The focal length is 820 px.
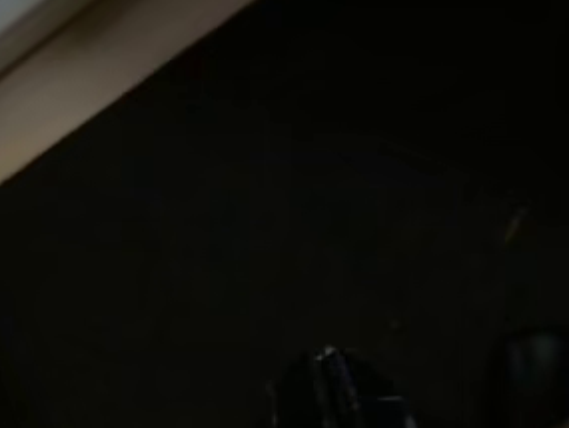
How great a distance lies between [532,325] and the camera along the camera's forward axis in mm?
621

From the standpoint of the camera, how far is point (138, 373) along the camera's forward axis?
0.616m

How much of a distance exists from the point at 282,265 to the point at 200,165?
9.9 centimetres

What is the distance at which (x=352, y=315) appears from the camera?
2.036 feet

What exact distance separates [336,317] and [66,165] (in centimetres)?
23.6

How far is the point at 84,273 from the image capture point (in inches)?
24.41

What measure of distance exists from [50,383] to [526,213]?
386mm

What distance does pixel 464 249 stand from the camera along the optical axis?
24.62 inches

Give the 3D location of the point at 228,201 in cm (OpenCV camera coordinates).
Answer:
(-4.3, -0.9, 62.7)

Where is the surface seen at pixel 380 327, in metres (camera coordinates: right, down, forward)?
(0.073, 0.086, 0.620)

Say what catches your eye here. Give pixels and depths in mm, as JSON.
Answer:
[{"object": "dark floor mat", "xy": [112, 305], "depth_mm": 619}]

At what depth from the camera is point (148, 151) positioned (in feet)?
2.059

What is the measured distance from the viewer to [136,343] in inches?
24.30

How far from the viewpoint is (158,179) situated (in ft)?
2.055

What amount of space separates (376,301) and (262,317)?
0.087 metres
